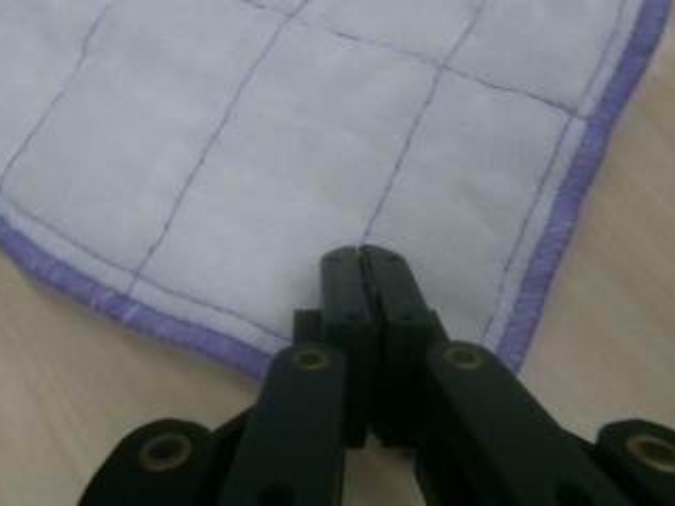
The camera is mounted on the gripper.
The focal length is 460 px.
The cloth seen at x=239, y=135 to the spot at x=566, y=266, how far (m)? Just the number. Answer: 0.095
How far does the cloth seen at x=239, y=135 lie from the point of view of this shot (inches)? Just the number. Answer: 5.1
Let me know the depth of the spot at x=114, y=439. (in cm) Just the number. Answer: 10.6
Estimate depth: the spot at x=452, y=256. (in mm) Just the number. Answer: 120
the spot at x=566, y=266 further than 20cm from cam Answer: no
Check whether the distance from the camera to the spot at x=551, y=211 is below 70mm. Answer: no
